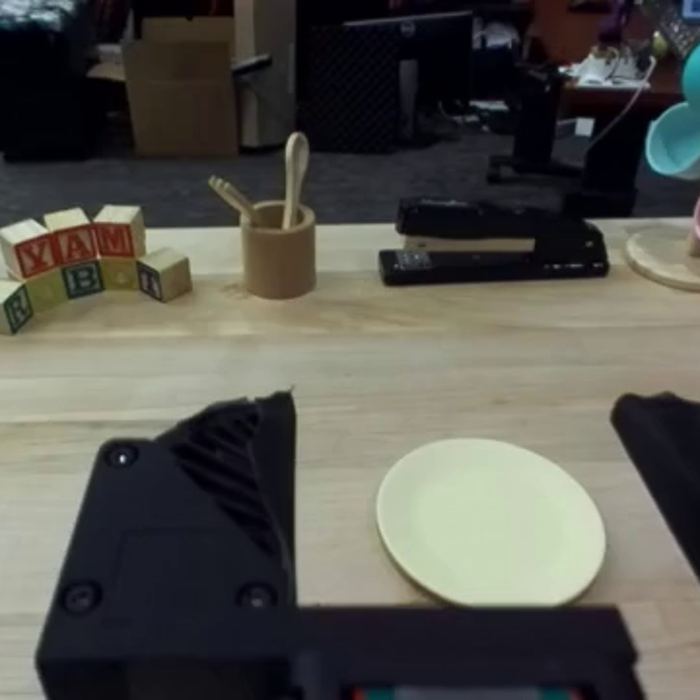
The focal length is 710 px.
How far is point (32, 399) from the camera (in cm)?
46.6
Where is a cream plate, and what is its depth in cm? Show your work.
Location: (489, 518)
Opposite edges: (377, 519), (601, 525)
Apparent span = sqrt((601 - 377)^2 + (525 - 519)^2) = 224 px
Physical span: about 11.4 cm
Distance from the camera = focal length * physical span / apparent span = 710 * 11.4 / 224 = 36.1 cm
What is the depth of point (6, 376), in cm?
48.6
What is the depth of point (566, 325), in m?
0.524
